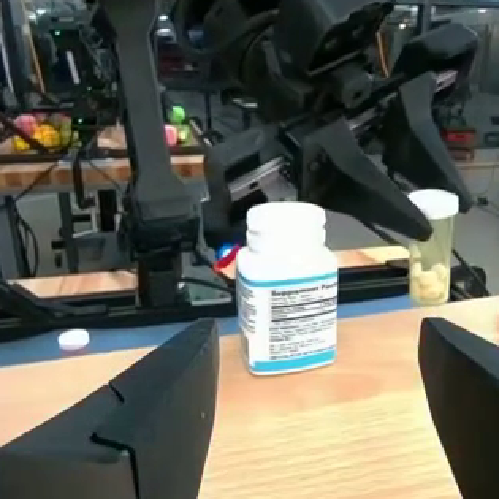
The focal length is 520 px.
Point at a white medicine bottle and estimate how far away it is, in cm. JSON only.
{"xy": [289, 270], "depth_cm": 24.8}
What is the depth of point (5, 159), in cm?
158.9
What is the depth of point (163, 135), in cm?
59.1
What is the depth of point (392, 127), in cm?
29.8
